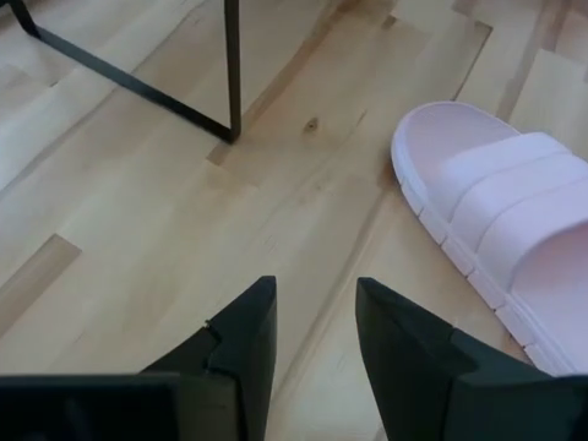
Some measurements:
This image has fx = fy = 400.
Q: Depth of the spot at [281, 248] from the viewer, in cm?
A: 25 centimetres
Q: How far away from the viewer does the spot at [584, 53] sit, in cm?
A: 37 centimetres
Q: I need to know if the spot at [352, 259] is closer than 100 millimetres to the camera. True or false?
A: False
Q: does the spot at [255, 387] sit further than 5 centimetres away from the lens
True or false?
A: True
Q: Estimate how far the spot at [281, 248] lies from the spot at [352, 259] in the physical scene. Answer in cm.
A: 5 centimetres
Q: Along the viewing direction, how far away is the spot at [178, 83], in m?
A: 0.30 metres
